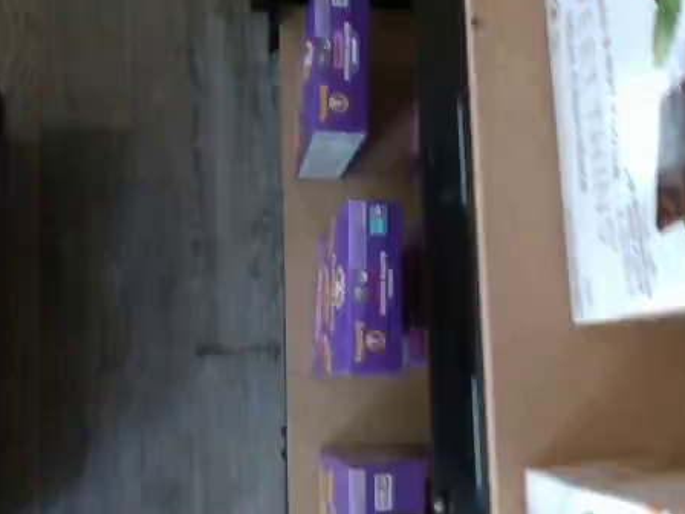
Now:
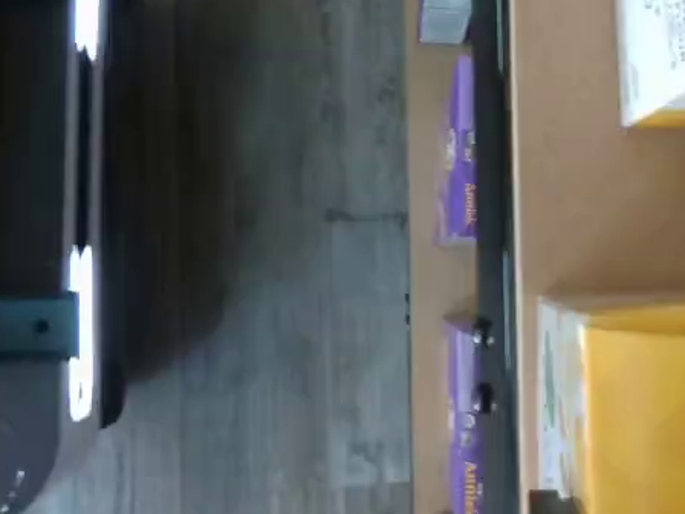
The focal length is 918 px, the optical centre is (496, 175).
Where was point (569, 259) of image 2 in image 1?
[538, 440]
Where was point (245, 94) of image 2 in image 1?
[113, 229]
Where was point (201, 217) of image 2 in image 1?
[63, 359]
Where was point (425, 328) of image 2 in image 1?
[304, 464]
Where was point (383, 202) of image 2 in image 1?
[256, 334]
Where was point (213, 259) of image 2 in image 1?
[75, 402]
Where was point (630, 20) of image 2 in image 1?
[583, 243]
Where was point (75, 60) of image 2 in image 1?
out of view
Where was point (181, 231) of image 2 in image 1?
[41, 374]
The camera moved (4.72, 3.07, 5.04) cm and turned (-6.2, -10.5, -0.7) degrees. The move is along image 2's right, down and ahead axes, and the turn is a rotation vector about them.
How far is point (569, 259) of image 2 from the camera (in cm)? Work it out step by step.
Match in image 1: (538, 440)
Lens distortion: small
Without the rotation = (538, 440) rotated by (6.2, 10.5, 0.7) degrees = (704, 342)
Shift in x = 704 - 569 = 135 px
Pixels from centre = 704 - 496 = 208 px
Depth = (focal length * move right - pixels from centre * move ahead) / shift = (918 * 4.72 - 208 * 5.04) / 135 = (4332.96 - 1048.32) / 135 = 3284.64 / 135 = 24.3 cm
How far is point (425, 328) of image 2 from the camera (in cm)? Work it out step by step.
Match in image 1: (304, 464)
Lens distortion: small
Without the rotation = (304, 464) rotated by (6.2, 10.5, 0.7) degrees = (475, 352)
Shift in x = 475 - 425 = 50 px
Pixels from centre = 475 - 496 = -21 px
Depth = (focal length * move right - pixels from centre * move ahead) / shift = (918 * 4.72 - (-21) * 5.04) / 50 = (4332.96 - (-105.84)) / 50 = 4438.8 / 50 = 88.8 cm
